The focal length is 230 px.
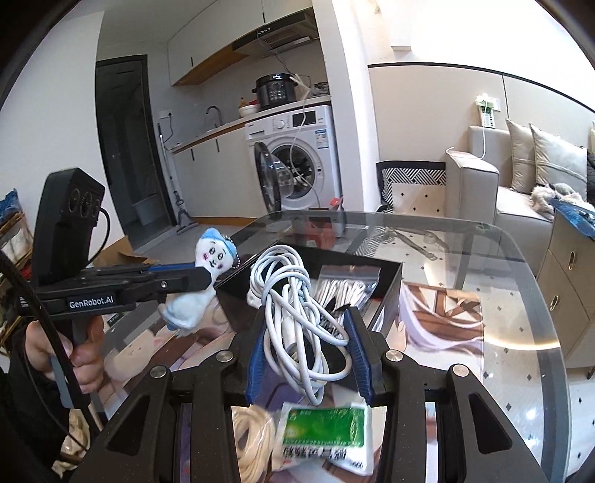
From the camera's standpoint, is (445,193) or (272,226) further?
(445,193)

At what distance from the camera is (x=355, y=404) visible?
0.172m

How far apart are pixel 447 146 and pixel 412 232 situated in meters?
1.277

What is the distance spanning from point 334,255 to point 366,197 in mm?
1148

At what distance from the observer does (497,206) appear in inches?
29.57

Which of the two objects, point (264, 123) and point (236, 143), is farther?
point (236, 143)

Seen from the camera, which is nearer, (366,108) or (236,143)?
(366,108)

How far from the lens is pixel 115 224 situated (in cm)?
110.2

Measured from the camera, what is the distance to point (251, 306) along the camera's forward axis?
20.6 cm

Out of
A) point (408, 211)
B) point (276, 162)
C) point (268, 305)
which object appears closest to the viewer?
point (268, 305)

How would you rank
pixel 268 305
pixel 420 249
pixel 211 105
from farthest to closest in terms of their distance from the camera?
1. pixel 211 105
2. pixel 420 249
3. pixel 268 305

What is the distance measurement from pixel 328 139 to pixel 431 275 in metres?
1.043

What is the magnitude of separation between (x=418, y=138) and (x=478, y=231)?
1273mm

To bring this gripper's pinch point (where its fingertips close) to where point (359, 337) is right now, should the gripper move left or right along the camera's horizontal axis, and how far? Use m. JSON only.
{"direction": "right", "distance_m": 0.021}

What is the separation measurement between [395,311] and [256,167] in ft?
4.618

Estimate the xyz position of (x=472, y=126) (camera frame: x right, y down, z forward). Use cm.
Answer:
(108.4, -86.7, 103.2)

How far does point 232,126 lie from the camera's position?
1443mm

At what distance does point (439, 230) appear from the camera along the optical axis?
482 millimetres

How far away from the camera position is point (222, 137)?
5.073 ft

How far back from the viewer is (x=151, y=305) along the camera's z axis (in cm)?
36.4

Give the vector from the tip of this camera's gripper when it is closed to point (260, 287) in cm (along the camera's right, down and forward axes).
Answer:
(-3.3, -1.7, 1.9)

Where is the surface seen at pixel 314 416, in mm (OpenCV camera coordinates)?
(5, 137, 162)

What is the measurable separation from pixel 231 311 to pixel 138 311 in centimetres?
27.4

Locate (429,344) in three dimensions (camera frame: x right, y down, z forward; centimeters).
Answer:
(13.2, 9.5, 21.2)

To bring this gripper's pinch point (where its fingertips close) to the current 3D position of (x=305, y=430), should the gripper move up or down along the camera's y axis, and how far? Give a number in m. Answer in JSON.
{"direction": "down", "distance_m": 0.106}

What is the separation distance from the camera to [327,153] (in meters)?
1.189

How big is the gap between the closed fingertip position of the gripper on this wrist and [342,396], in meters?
0.112
